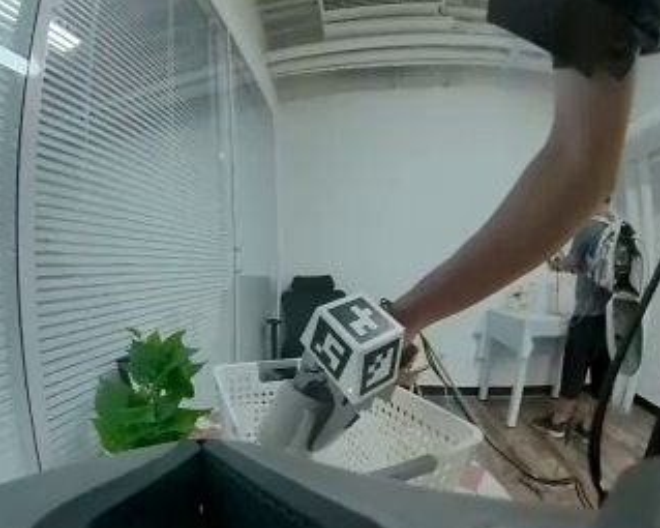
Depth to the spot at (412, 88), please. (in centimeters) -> about 270.9cm
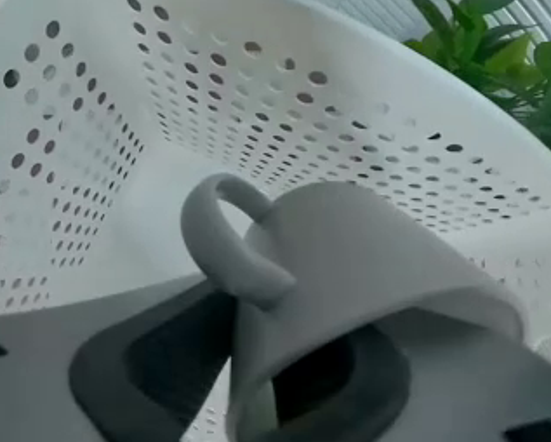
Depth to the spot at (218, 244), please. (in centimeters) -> about 8.9cm
